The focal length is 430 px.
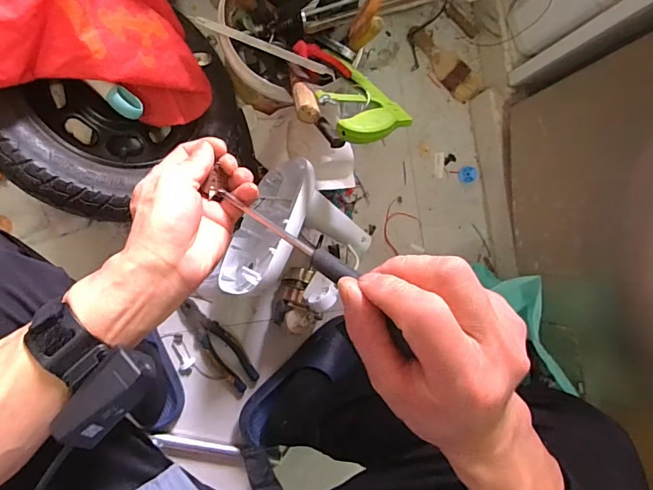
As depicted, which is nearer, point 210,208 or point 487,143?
point 210,208

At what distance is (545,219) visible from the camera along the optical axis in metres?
0.720

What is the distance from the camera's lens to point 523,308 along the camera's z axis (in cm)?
72.2

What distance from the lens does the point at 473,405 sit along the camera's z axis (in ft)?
0.681

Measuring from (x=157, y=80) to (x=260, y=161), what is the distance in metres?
0.254

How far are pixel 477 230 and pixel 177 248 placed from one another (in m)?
0.720

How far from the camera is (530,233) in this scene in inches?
29.59

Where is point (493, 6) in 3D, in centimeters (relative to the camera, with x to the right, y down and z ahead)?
(31.4, -45.9, 84.9)

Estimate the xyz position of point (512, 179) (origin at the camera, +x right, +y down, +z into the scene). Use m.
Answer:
(0.321, -0.118, 0.798)

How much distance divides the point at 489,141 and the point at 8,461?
2.836 ft

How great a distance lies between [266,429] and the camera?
2.315 ft

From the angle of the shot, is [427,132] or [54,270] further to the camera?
[427,132]

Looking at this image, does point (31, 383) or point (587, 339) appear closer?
point (31, 383)

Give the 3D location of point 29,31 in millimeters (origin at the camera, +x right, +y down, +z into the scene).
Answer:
(-333, -239, 430)

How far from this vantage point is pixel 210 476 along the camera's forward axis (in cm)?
73.0

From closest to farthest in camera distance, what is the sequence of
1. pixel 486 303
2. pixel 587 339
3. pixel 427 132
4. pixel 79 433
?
pixel 486 303 < pixel 79 433 < pixel 587 339 < pixel 427 132

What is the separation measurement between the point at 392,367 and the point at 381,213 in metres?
0.623

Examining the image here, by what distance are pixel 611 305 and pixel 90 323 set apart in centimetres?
64.2

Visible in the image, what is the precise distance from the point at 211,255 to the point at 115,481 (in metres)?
0.232

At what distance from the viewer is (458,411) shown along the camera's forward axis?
0.213 metres

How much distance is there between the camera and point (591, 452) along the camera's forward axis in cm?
36.7

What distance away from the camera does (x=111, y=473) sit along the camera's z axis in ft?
1.216

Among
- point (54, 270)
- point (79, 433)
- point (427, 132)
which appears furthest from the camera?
point (427, 132)
